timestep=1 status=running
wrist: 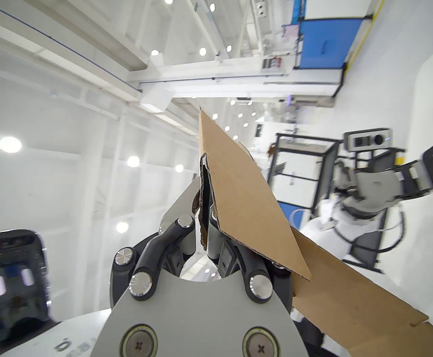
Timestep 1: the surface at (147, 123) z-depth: 12.9 ft
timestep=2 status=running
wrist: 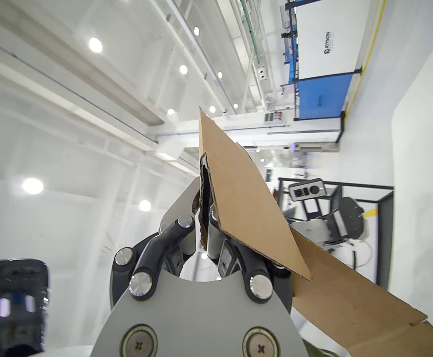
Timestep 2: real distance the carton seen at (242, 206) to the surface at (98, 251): 12.9 ft
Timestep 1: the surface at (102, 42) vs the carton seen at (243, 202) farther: the surface at (102, 42)
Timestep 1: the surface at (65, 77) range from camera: 8.4 ft
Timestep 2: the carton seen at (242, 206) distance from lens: 0.3 ft
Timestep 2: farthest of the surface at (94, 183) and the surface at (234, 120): the surface at (234, 120)
